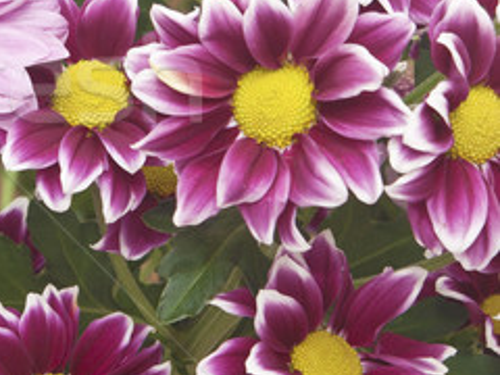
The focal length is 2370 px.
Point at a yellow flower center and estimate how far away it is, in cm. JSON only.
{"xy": [273, 105], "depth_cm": 42.3}
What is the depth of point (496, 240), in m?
0.423
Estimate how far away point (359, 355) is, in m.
0.463
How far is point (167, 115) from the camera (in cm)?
43.1
